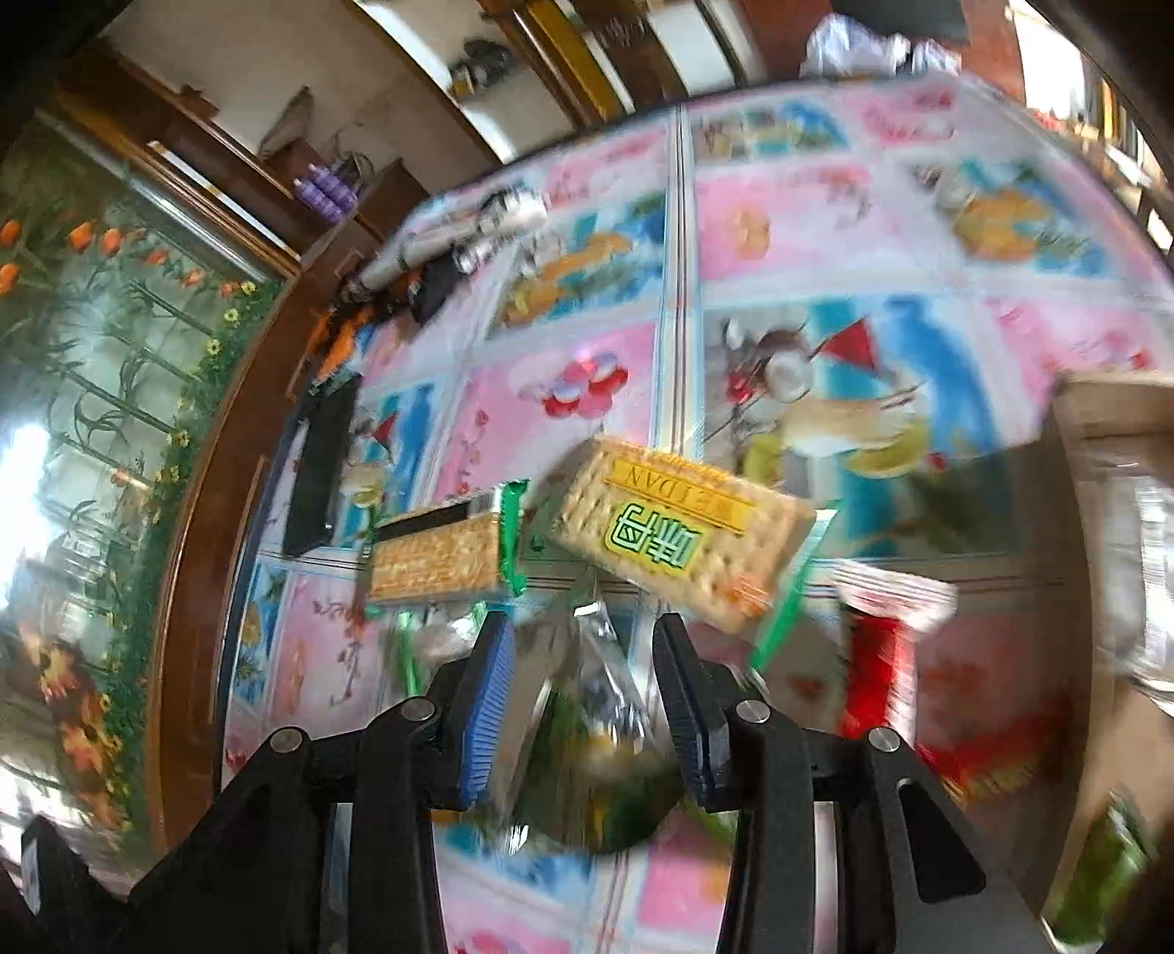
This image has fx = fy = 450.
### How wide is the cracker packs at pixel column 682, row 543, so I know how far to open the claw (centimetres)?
4.8 cm.

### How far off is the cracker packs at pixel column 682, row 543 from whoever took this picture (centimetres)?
14.5 cm.

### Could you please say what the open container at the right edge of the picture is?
It is an open cardboard box.

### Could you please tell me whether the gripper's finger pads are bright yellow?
No, they are blue.

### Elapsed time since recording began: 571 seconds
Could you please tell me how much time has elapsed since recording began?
571 seconds

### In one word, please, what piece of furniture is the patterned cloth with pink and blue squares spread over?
Table

